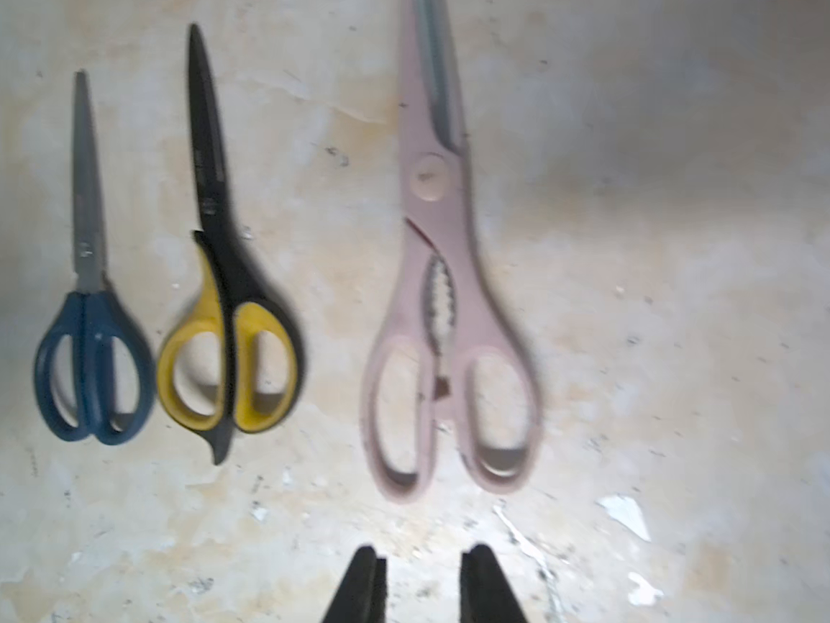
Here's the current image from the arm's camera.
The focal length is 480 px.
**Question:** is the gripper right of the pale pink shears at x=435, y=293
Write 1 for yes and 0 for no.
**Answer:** 0

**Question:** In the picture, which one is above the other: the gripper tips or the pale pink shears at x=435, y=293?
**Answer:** the pale pink shears at x=435, y=293

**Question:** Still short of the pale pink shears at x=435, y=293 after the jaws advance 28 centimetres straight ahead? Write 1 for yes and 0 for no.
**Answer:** 0

